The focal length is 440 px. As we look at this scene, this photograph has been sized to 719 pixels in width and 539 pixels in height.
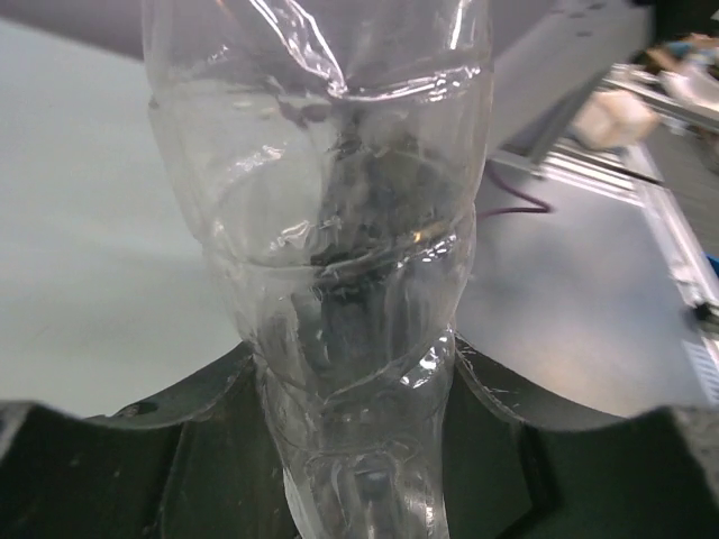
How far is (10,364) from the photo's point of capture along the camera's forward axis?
0.339 m

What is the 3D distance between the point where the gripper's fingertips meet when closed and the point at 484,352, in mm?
353

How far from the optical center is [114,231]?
1.426 feet

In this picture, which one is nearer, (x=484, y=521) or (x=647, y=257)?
(x=484, y=521)

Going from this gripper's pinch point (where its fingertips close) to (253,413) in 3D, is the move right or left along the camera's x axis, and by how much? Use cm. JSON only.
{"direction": "left", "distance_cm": 2.2}

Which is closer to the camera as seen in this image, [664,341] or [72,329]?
[72,329]

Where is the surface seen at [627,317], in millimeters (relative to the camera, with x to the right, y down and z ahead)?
(345, 58, 569)

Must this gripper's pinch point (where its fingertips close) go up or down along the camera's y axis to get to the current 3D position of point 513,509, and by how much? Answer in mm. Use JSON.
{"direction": "down", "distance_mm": 18}

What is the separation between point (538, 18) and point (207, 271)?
1.821 feet

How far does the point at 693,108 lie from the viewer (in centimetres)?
105.9

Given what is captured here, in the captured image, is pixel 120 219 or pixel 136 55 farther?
pixel 136 55

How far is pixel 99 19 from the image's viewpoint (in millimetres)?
627

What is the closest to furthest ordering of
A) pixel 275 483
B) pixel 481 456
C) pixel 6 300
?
pixel 481 456, pixel 275 483, pixel 6 300

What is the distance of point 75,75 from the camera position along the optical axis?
0.556 meters

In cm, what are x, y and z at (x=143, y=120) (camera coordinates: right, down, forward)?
(-27.4, -18.9, 54.1)

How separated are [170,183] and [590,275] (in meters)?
0.550

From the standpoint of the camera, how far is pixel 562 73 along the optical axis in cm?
35.7

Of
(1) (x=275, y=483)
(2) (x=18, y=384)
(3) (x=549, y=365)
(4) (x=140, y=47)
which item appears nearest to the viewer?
(1) (x=275, y=483)

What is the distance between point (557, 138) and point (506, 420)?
74.6 cm

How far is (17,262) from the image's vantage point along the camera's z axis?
38.9 cm

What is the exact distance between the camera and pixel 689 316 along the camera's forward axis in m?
0.608

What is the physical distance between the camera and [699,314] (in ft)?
1.986

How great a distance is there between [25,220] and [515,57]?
0.468 metres

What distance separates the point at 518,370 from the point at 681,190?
2744 millimetres

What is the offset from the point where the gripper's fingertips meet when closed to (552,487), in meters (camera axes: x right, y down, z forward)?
(0.026, 0.010, -0.094)

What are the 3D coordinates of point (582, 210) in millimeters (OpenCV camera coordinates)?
(350, -100, 696)

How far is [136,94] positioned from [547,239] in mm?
590
